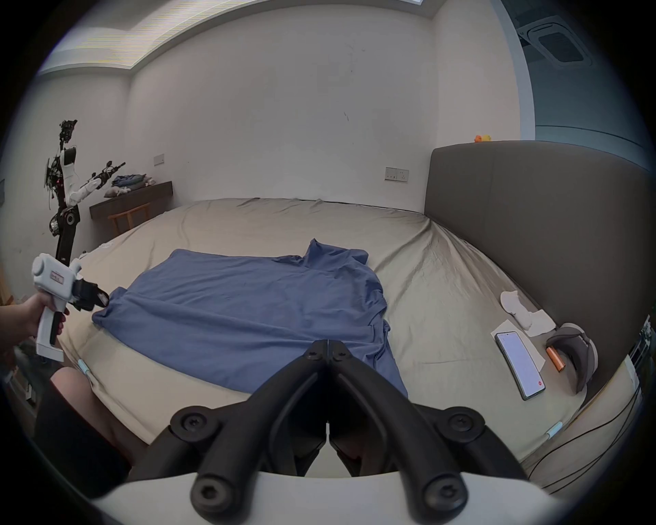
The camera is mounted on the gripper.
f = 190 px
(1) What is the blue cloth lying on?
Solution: The blue cloth is lying on the bed.
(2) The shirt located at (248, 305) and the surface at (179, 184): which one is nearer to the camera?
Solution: The shirt located at (248, 305).
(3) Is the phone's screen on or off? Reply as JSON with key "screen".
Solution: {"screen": "on"}
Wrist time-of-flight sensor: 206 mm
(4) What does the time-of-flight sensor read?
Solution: 206 mm
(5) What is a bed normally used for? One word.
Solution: Sleeping
